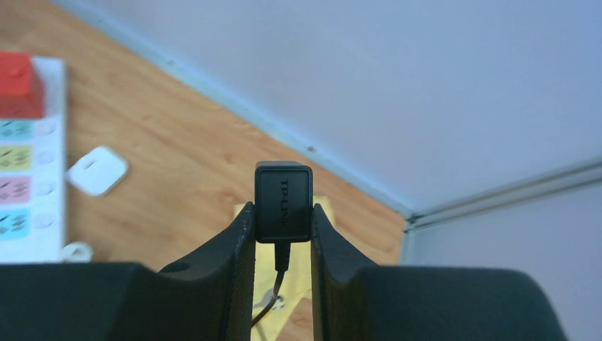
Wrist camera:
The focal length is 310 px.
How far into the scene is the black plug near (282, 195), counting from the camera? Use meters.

Maybe 0.133 meters.

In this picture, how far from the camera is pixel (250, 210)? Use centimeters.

12.8 centimeters or so.

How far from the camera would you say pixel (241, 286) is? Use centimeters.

It's 8.9 centimeters away.

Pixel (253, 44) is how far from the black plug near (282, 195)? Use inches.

The distance is about 16.0 inches.

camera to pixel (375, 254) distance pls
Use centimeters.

Approximately 61.2 centimeters.

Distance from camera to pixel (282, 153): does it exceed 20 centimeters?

yes

